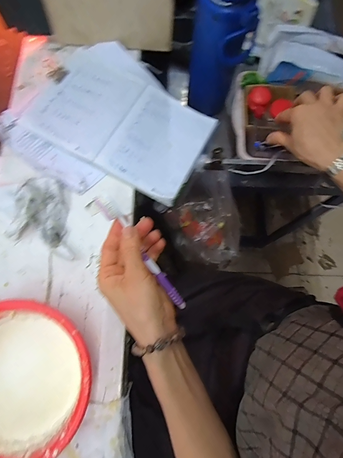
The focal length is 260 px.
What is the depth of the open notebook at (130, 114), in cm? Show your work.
Edge pixels: (47, 86), (190, 173)
Actual size: about 31.6 cm
Size in pixels = sqrt((190 - 47)^2 + (173 - 86)^2) = 167 px
Distance = focal length * actual size / size in pixels = 260 * 31.6 / 167 = 49.2 cm
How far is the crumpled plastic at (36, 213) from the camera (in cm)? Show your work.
Edge pixels: (57, 180), (57, 254)
Actual size: about 11.8 cm
Size in pixels = 254 - 180 = 74 px
Distance = focal length * actual size / size in pixels = 260 * 11.8 / 74 = 41.5 cm
